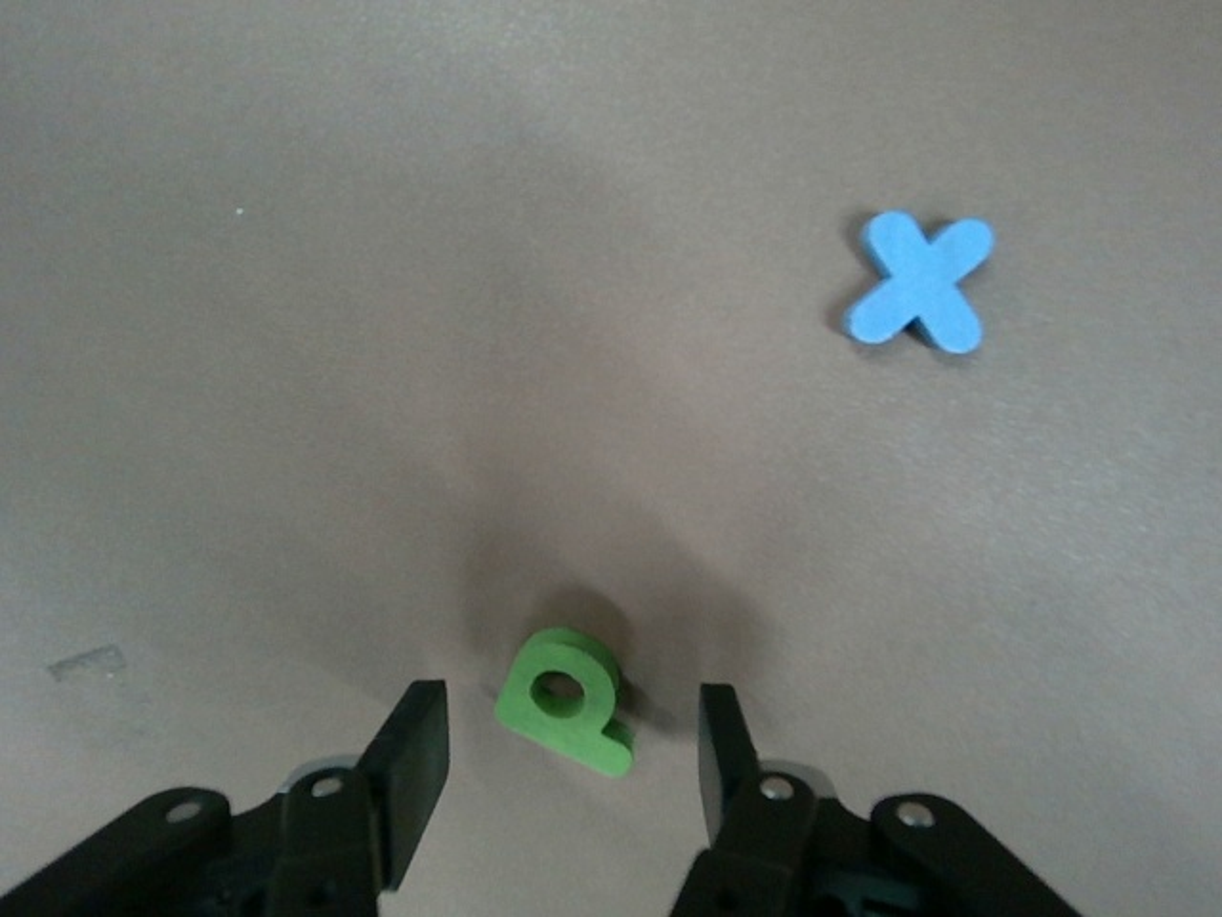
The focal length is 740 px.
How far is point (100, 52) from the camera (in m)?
0.148
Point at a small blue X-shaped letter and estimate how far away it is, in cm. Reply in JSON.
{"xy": [923, 268], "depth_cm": 13.4}
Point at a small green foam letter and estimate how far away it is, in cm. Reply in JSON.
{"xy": [575, 725], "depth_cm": 15.6}
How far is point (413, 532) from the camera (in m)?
0.160
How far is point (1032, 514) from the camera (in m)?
0.147
